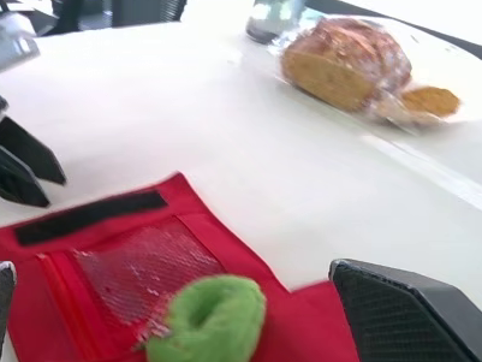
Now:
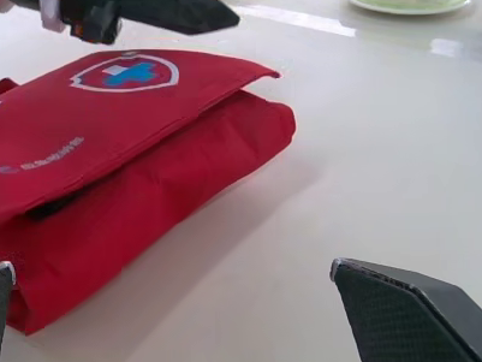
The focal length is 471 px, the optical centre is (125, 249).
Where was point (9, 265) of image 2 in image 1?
on the gripper
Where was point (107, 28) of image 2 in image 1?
moved
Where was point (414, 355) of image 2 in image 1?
on the gripper
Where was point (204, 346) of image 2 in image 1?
out of view
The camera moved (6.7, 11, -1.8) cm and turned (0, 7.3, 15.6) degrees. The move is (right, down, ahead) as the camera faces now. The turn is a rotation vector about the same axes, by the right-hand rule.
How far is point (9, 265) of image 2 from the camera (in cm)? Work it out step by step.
In image 1: it moves with the camera, so can't triangulate
Depth: about 10.2 cm
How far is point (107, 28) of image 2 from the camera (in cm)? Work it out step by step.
In image 1: it moved, so can't triangulate
Depth: about 28.2 cm
